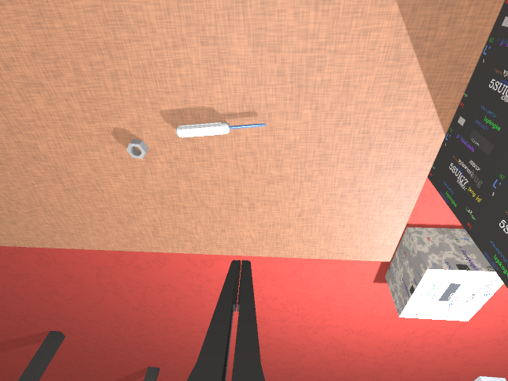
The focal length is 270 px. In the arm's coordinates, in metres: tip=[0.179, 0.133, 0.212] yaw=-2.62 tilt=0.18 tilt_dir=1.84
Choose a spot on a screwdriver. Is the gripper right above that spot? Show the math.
Screwdriver: at (209, 128)
Going straight down, the gripper lands at: (265, 93)
Error right in the picture ≈ -0.074 m
Error up in the picture ≈ -0.045 m
Picture right, in the arm's axes = (cos(yaw), sin(yaw)) = (cos(-2.62), sin(-2.62)) = (-0.867, -0.498)
Picture up, in the arm's axes = (-sin(yaw), cos(yaw)) = (0.498, -0.867)
Move = error right × picture right + error up × picture up = -0.074 × (-0.867, -0.498) + (-0.045) × (0.498, -0.867) = (0.042, 0.076) m
Goal = tip + move = (0.179, 0.133) + (0.042, 0.076) = (0.221, 0.209) m
Length of the move = √(0.042² + 0.076²) = 0.087 m
Lined up (within 0.02 m)? 0.087 ≥ 0.02, so no
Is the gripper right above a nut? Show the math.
Nut: at (134, 151)
Going straight down, the gripper lands at: (265, 93)
Error right in the picture ≈ -0.201 m
Error up in the picture ≈ -0.092 m
Picture right, in the arm's axes = (cos(yaw), sin(yaw)) = (cos(-2.62), sin(-2.62)) = (-0.867, -0.498)
Picture up, in the arm's axes = (-sin(yaw), cos(yaw)) = (0.498, -0.867)
Move = error right × picture right + error up × picture up = -0.201 × (-0.867, -0.498) + (-0.092) × (0.498, -0.867) = (0.128, 0.180) m
Goal = tip + move = (0.179, 0.133) + (0.128, 0.180) = (0.307, 0.313) m
Length of the move = √(0.128² + 0.180²) = 0.221 m
Lined up (within 0.02 m)? 0.221 ≥ 0.02, so no
